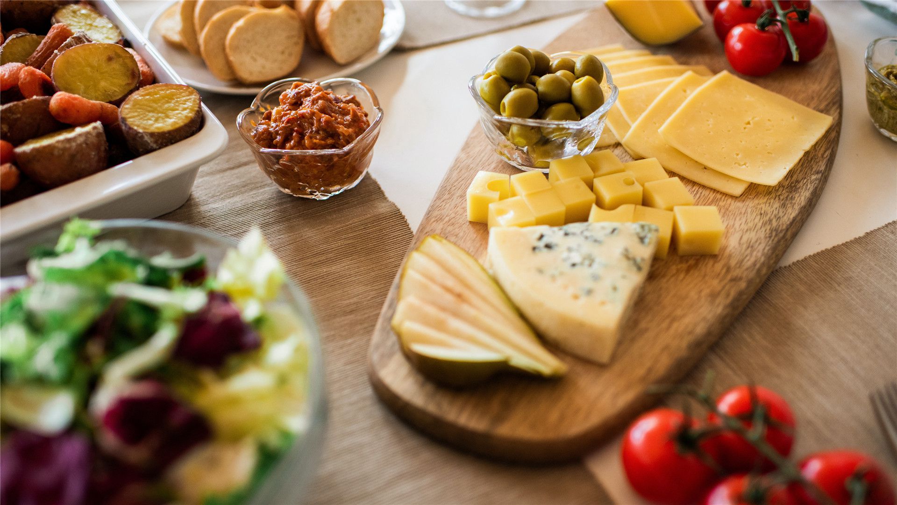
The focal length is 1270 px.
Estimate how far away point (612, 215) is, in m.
0.712
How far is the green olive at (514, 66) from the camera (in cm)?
74.9
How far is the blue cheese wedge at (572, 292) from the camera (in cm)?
67.3
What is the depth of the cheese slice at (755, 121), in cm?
78.1
